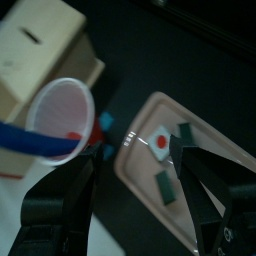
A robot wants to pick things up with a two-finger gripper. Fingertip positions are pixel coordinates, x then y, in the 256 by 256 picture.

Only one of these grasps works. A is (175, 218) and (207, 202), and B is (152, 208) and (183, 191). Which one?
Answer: B

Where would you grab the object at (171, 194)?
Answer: [[152, 195], [176, 183]]

